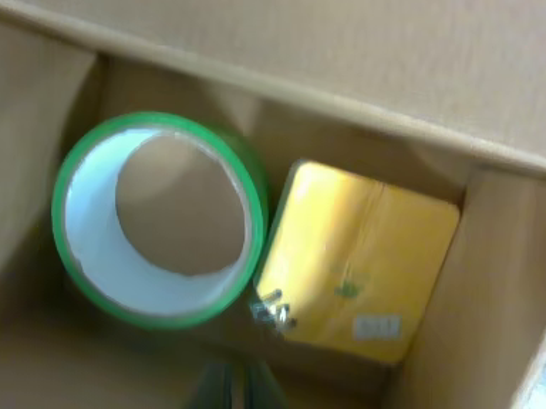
How wide do my fingers need to spread to hold the green tape roll at (162, 300) (centimeters)?
8.9

